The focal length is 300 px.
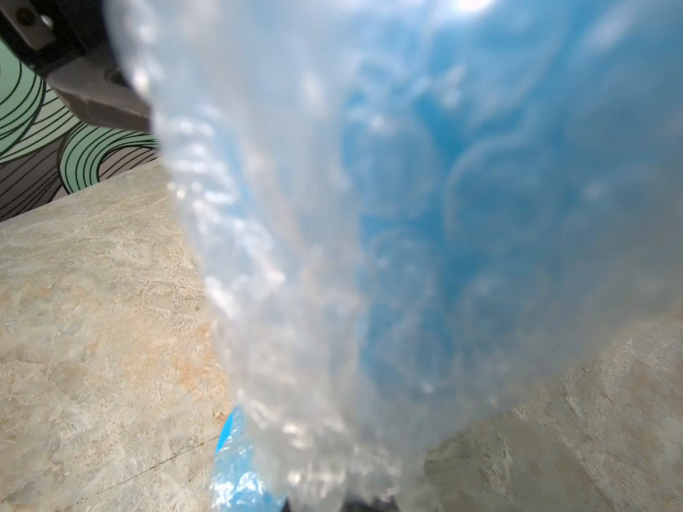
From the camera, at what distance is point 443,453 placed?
0.693 ft

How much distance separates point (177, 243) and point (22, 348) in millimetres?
167

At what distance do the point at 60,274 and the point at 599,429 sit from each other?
54.3cm

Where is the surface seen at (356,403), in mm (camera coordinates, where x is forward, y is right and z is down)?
(67, 3, 31)

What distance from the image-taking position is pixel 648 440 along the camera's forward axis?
0.21m

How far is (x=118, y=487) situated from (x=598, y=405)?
1.165 feet

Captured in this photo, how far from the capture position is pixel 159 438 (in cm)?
22.1

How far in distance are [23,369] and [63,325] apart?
4.4cm

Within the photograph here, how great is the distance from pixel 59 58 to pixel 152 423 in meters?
0.23

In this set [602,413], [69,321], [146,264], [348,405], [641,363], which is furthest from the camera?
[146,264]

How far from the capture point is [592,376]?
24.6 cm

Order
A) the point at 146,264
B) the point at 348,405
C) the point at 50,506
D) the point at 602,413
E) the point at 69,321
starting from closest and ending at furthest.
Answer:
the point at 348,405, the point at 50,506, the point at 602,413, the point at 69,321, the point at 146,264

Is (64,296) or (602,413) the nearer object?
(602,413)

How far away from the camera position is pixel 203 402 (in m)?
0.24

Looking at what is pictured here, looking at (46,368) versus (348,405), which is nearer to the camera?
(348,405)

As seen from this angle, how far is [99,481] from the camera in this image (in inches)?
8.03

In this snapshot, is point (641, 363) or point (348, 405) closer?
point (348, 405)

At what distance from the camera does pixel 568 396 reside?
235mm

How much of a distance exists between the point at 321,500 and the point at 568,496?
0.22 m

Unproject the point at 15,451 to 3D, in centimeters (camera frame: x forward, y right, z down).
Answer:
(21.9, -24.8, 13.8)

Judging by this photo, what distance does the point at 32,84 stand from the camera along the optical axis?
0.42 metres

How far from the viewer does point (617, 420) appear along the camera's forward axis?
0.22m

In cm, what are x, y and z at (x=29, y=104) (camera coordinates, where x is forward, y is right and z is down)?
(43.0, -46.8, -21.1)
